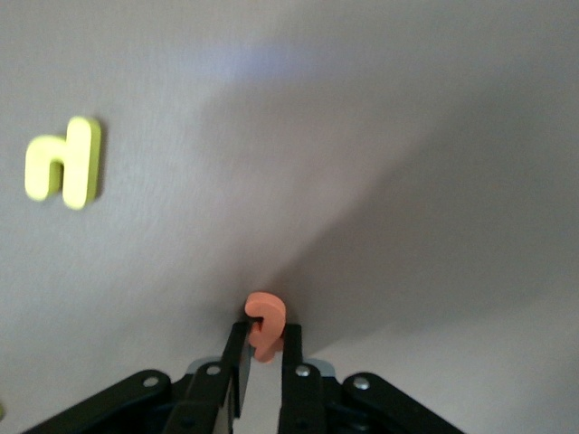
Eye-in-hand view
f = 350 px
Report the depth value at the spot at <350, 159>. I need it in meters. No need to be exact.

0.14 meters.

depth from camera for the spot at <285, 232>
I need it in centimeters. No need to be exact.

15 centimeters.

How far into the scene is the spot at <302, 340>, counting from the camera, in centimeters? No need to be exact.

16 centimeters.

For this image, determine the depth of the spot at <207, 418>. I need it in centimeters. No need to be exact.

9 centimeters.

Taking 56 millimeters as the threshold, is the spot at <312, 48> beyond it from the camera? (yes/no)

Yes.

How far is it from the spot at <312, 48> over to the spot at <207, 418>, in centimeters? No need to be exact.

12 centimeters.

